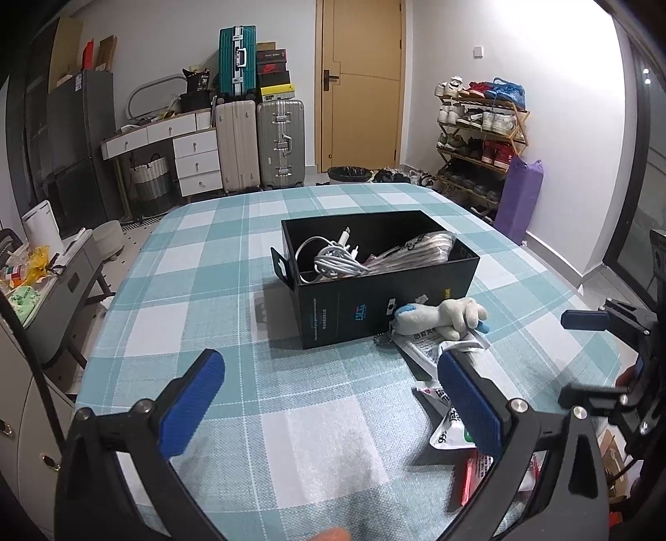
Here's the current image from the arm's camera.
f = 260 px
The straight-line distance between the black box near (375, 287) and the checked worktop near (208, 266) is 9 inches.
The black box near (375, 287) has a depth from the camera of 8 inches.
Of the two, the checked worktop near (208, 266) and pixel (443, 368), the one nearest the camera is pixel (443, 368).
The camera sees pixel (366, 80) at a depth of 76 inches.
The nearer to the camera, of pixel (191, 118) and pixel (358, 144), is pixel (191, 118).
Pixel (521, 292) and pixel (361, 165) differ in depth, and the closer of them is pixel (521, 292).
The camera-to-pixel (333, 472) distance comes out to 5 inches.
